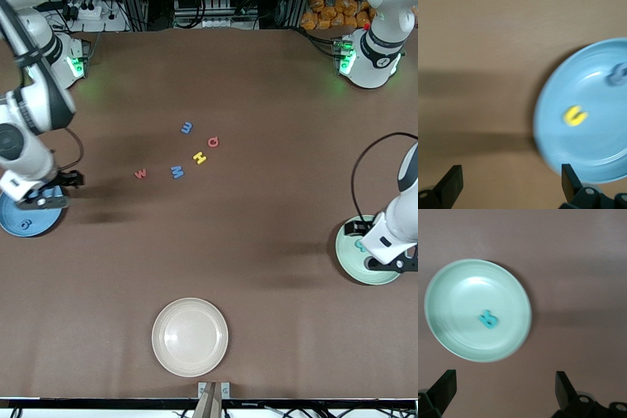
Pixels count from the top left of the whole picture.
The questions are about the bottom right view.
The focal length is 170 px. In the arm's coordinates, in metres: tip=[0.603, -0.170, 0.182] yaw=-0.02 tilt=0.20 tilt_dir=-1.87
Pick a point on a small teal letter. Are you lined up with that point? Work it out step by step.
Small teal letter: at (488, 319)
Where the gripper would land: (516, 323)
Gap right in the picture: about -0.053 m
Gap up in the picture: about 0.007 m
Picture right, in the arm's axes = (cos(yaw), sin(yaw)) = (cos(-0.02), sin(-0.02)) = (1.000, -0.020)
Picture up, in the arm's axes = (-sin(yaw), cos(yaw)) = (0.020, 1.000)
Move = gap right * picture right + gap up * picture up = -0.053 * (1.000, -0.020) + 0.007 * (0.020, 1.000) = (-0.053, 0.008) m
Target = tip + move = (0.603, -0.170) + (-0.053, 0.008) = (0.550, -0.162) m
Distance to move = sqrt((-0.053)^2 + 0.008^2) = 0.054 m
Lined up (within 0.02 m)? 0.054 >= 0.02, so no
